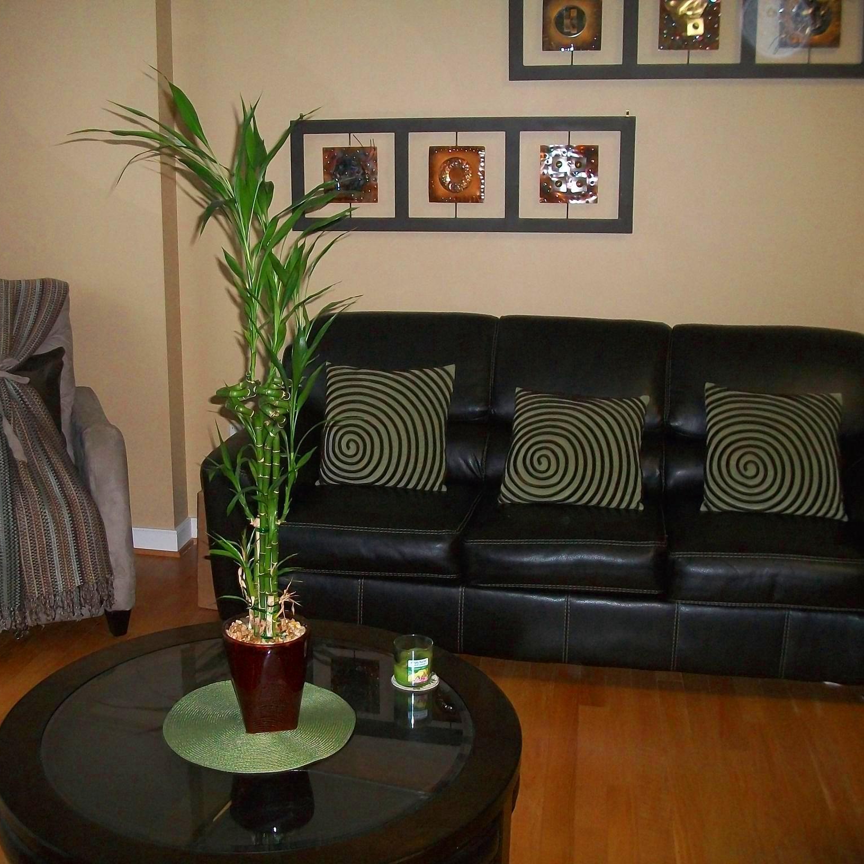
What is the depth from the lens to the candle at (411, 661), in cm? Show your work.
Edges: (413, 634), (413, 688)
True size across the line of sight ≈ 11.0 cm
Apparent size = 688 - 634 = 54 px
Focal length ≈ 1070 px
Distance = focal length * true size / apparent size = 1070 * 11.0 / 54 = 218.0 cm
